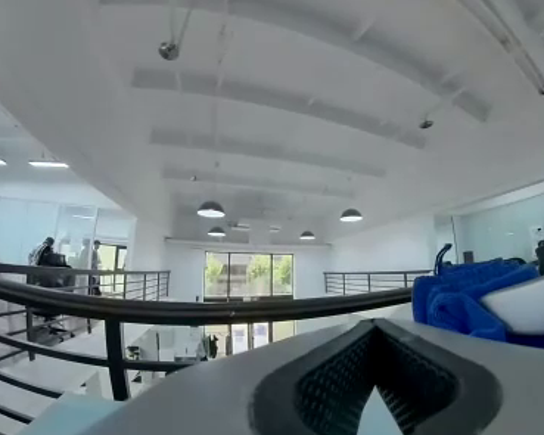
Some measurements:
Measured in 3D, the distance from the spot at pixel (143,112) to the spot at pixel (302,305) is 179.8 inches.
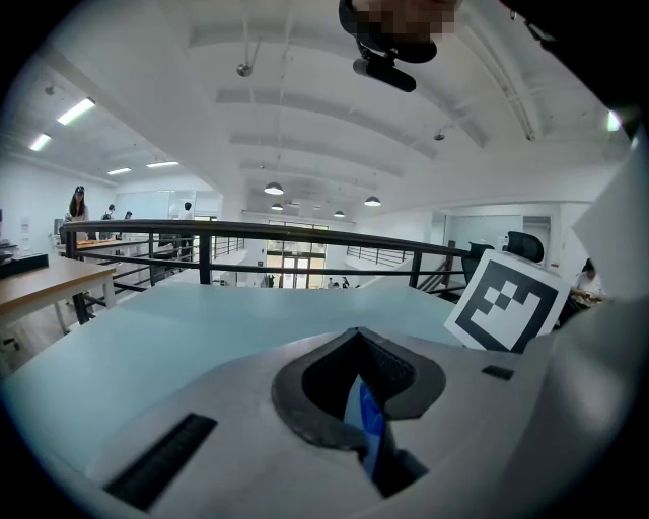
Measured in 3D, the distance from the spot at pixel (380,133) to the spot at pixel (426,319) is 171.4 inches.
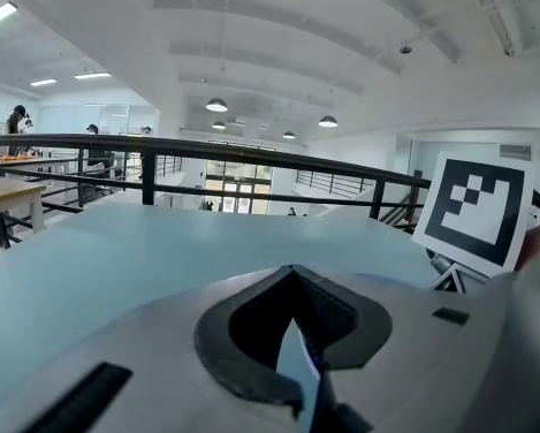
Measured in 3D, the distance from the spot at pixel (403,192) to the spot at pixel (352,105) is 137.8 inches.
